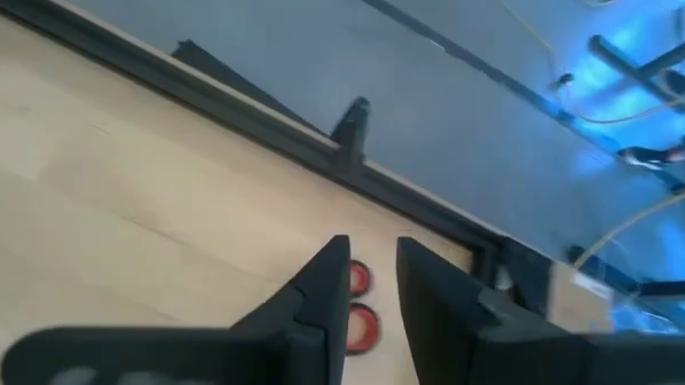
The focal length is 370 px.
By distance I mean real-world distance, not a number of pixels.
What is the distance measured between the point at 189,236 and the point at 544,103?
2204mm

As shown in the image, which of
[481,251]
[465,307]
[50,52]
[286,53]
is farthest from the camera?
[286,53]

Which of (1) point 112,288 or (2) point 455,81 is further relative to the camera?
(2) point 455,81

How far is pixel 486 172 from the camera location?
5.449 ft

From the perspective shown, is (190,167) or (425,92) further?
(425,92)

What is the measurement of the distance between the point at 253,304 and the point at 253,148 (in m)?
0.126

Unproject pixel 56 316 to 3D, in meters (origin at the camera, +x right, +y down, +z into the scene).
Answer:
(-0.179, 0.078, 0.227)

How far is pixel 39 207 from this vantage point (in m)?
0.243

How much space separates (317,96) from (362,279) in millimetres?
1233

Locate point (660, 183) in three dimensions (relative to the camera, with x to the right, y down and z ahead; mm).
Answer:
(1823, -50, 2130)

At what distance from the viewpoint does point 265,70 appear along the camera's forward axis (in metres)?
1.384

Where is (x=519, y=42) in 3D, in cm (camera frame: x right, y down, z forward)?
(104.0, -87.9, 219.3)

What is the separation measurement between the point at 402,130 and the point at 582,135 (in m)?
1.151

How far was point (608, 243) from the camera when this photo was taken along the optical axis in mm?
1799

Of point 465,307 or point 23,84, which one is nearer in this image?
point 465,307

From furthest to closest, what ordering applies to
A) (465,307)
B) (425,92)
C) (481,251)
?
1. (425,92)
2. (481,251)
3. (465,307)

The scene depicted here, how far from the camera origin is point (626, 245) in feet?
6.031

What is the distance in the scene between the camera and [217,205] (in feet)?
0.937

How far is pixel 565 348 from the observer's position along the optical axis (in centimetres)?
4.0

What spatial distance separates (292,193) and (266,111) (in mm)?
72

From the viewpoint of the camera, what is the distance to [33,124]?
0.845ft

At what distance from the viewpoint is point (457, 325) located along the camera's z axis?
6.5 cm

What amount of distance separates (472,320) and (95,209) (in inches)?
10.76
